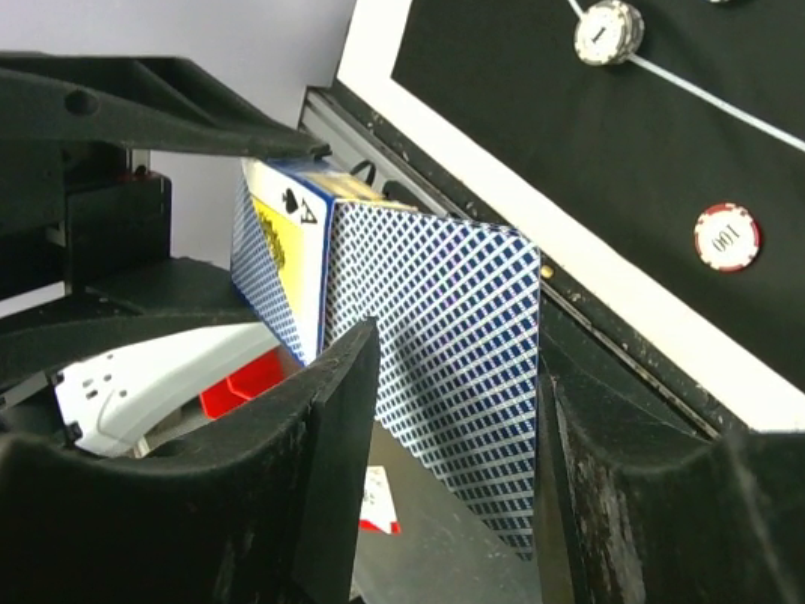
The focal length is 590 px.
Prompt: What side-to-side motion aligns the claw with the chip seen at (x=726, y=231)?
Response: About 16.7 cm to the right.

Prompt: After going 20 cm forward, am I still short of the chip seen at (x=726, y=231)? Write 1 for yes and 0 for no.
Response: 0

